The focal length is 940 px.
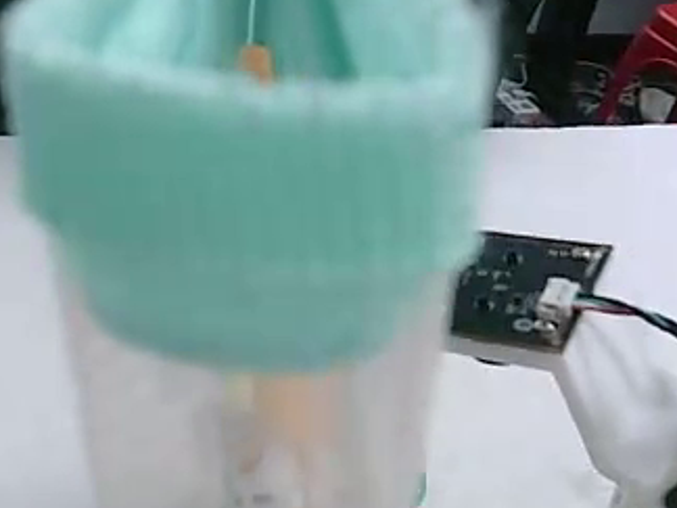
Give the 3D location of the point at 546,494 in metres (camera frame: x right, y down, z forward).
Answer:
(0.073, 0.084, 0.332)

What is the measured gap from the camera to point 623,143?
562 millimetres

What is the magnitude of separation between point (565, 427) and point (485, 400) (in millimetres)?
31

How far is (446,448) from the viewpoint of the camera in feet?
1.130

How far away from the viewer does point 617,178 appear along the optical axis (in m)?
0.527

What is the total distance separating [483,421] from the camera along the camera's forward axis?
35.9 centimetres

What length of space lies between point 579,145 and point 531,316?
1.115 feet

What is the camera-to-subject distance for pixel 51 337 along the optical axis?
373 millimetres

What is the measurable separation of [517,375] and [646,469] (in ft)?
0.544

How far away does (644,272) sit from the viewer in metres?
0.456

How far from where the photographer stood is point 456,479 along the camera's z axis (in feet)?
1.090

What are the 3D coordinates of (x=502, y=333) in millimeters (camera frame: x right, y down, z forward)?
(41, 20, 237)

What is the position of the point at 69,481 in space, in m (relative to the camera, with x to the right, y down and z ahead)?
(-0.093, 0.078, 0.314)

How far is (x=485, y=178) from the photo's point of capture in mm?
507

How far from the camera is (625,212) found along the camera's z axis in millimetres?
499
